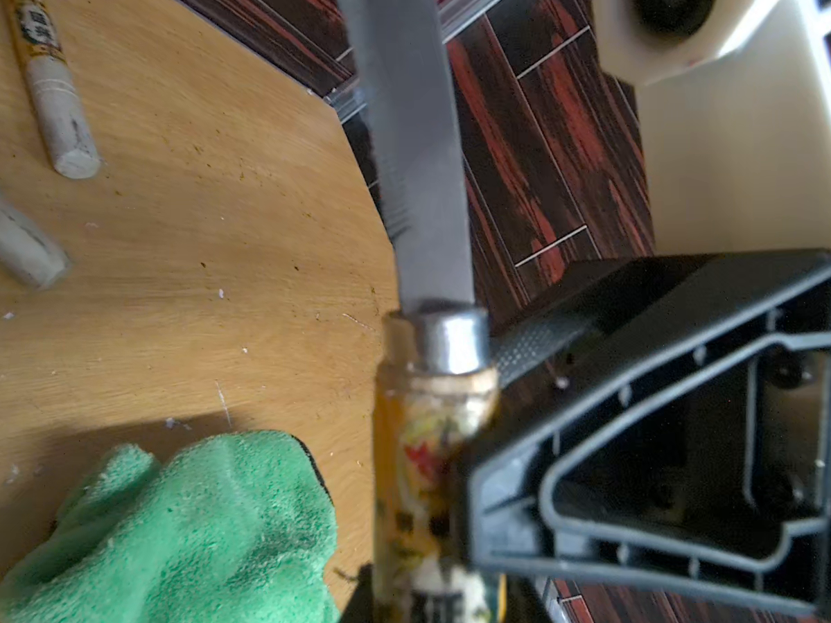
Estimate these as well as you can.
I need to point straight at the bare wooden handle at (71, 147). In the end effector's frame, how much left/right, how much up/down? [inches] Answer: Left by 8.5 inches / up by 2.2 inches.
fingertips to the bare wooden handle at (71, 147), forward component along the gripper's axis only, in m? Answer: About 0.229 meters.
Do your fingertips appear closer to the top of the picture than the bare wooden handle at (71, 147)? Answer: No.
